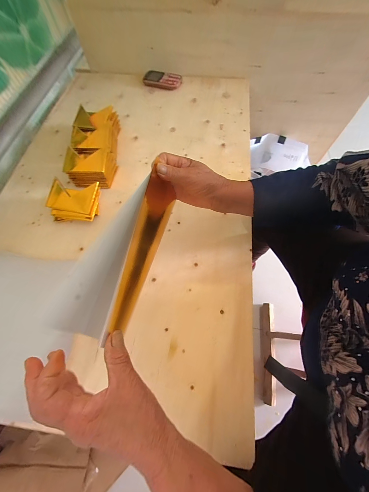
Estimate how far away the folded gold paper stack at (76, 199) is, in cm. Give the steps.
Opposite edges: (46, 200), (99, 200)
Physical size across the view ≈ 11.9 cm
Size in the image = 99 − 46 = 53 px
Focal length ≈ 190 px
Depth = focal length × physical size ÷ size in the image = 190 × 11.9 ÷ 53 = 42.7 cm
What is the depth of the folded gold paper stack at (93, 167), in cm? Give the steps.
Opposite edges: (62, 168), (117, 168)
Physical size across the view ≈ 13.6 cm
Size in the image = 117 − 62 = 55 px
Depth = focal length × physical size ÷ size in the image = 190 × 13.6 ÷ 55 = 47.0 cm
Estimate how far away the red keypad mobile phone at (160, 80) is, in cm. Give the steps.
Opposite edges: (143, 77), (181, 83)
Physical size across the view ≈ 13.4 cm
Size in the image = √((181 − 143)² + (83 − 77)²) = 38 px
Depth = focal length × physical size ÷ size in the image = 190 × 13.4 ÷ 38 = 67.0 cm
